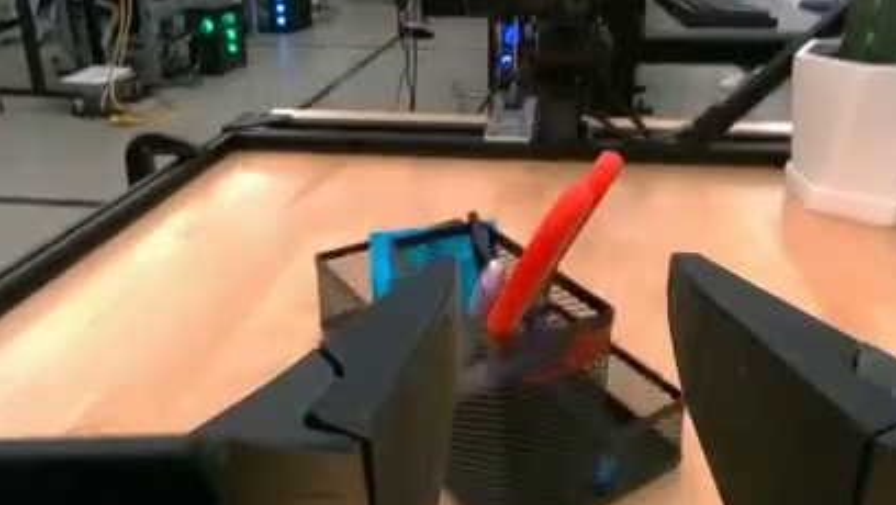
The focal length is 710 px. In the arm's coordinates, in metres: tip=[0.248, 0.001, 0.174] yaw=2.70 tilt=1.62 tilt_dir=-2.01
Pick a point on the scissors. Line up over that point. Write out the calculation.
Scissors: pixel (543, 251)
Where the gripper would land: below the picture
Error right in the picture: about 0.006 m
Error up in the picture: about 0.121 m
Picture right, in the arm's axes = (cos(yaw), sin(yaw)) = (cos(2.70), sin(2.70)) = (-0.904, 0.427)
Picture up, in the arm's axes = (-sin(yaw), cos(yaw)) = (-0.427, -0.904)
Move = error right * picture right + error up * picture up = 0.006 * (-0.904, 0.427) + 0.121 * (-0.427, -0.904) = (-0.057, -0.107) m
Target = tip + move = (0.248, 0.001) + (-0.057, -0.107) = (0.191, -0.106) m
Distance to move = sqrt((-0.057)^2 + (-0.107)^2) = 0.121 m
Lined up to begin with (within 0.02 m)? 0.121 >= 0.02, so no
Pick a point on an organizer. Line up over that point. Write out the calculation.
Organizer: pixel (521, 398)
Where the gripper would land: below the picture
Error right in the picture: about 0.001 m
Error up in the picture: about 0.130 m
Picture right, in the arm's axes = (cos(yaw), sin(yaw)) = (cos(2.70), sin(2.70)) = (-0.904, 0.427)
Picture up, in the arm's axes = (-sin(yaw), cos(yaw)) = (-0.427, -0.904)
Move = error right * picture right + error up * picture up = 0.001 * (-0.904, 0.427) + 0.130 * (-0.427, -0.904) = (-0.056, -0.117) m
Target = tip + move = (0.248, 0.001) + (-0.056, -0.117) = (0.192, -0.116) m
Distance to move = sqrt((-0.056)^2 + (-0.117)^2) = 0.130 m
Lined up to begin with (within 0.02 m)? 0.130 >= 0.02, so no
